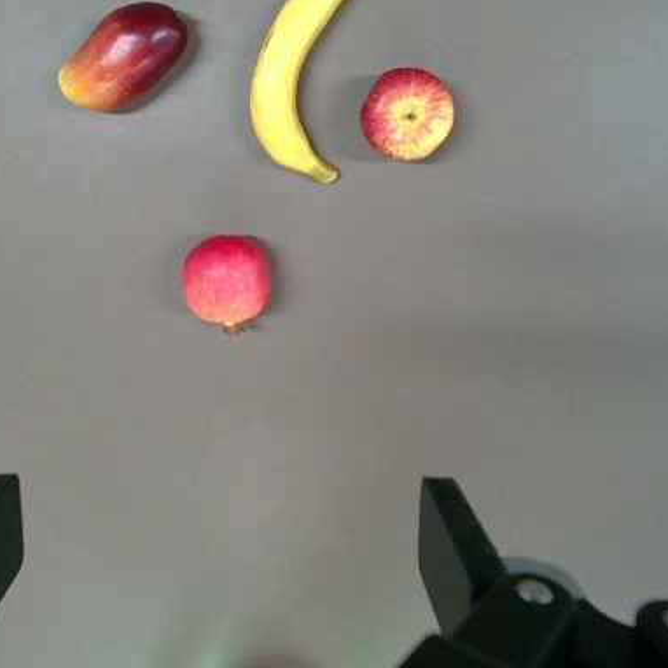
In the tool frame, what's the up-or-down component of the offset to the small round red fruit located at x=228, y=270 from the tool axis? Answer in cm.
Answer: 1.5 cm up
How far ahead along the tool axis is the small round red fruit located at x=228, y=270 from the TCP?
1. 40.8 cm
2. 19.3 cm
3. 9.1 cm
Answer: 1
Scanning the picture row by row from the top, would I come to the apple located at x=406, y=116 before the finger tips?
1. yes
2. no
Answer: 1
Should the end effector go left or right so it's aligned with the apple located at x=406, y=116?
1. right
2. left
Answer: 1
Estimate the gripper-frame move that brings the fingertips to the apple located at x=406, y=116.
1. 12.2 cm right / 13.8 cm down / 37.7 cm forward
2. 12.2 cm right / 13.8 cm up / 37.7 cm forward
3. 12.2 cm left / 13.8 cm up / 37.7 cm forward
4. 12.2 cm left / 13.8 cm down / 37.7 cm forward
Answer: 2
